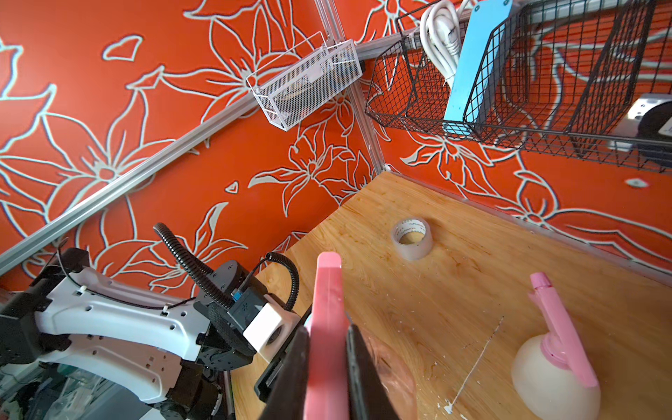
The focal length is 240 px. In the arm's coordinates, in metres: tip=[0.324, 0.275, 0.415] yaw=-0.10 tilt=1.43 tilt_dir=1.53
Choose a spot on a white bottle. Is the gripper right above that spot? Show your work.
White bottle: pixel (552, 378)
Where the gripper would land: (330, 338)
Gap right in the image ≈ 0.149 m
Gap up in the image ≈ 0.061 m (measured in the arm's xy plane; from this camera angle, the point appears below the landing spot)
Image right, in the arm's axes = (cos(yaw), sin(yaw)) = (cos(-0.10), sin(-0.10)) = (0.995, -0.100)
Image up, in the arm's axes = (-sin(yaw), cos(yaw)) = (0.100, 0.995)
Move = gap right × image right + gap up × image up = 0.149 × (0.995, -0.100) + 0.061 × (0.100, 0.995) = (0.154, 0.046) m
New position = tip + move = (0.324, 0.275) + (0.154, 0.046) = (0.478, 0.321) m
Length of the move = √(0.154² + 0.046²) = 0.161 m
Lined up (within 0.02 m)? 0.161 ≥ 0.02, so no
